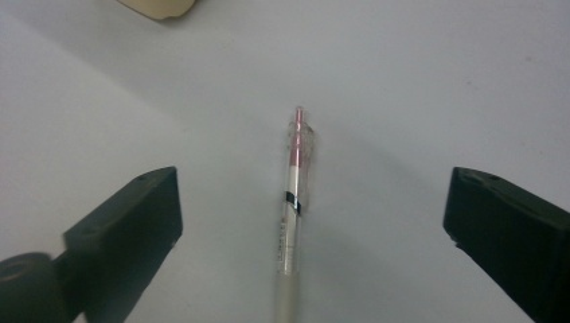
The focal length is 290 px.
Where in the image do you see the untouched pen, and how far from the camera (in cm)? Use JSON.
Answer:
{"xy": [292, 195], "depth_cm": 17.1}

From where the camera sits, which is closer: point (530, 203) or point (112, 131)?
point (530, 203)

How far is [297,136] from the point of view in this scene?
0.594 ft

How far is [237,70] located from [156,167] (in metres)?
0.082

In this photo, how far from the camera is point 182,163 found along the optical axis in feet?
0.581

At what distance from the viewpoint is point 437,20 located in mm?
214

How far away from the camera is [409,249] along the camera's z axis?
0.546ft

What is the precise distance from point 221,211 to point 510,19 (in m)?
0.249

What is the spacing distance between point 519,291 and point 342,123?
13.3cm

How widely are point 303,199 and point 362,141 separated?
5.3 centimetres

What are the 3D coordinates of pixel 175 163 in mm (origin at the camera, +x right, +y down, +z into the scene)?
(-66, 1, 177)

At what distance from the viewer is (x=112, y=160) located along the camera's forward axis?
0.577 ft

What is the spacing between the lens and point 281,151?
181 millimetres

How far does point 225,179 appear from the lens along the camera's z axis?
0.175 metres

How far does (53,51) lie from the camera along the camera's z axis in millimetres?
198

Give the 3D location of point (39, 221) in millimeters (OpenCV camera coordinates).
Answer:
(-138, 34, 163)

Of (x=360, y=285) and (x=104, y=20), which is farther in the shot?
(x=104, y=20)

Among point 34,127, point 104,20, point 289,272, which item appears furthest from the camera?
point 104,20
